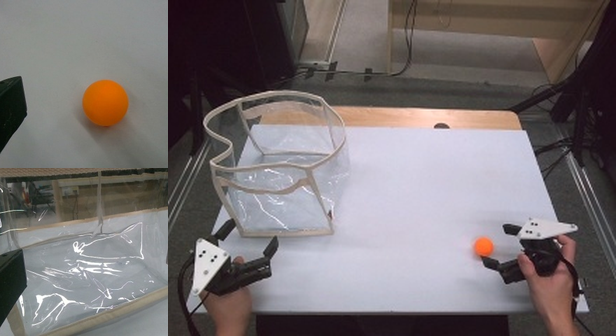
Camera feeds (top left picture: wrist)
To fit around the ball @ (106, 103), the fingers should spread 4 cm.
The range from the camera to the ball @ (106, 103) is 12 cm.
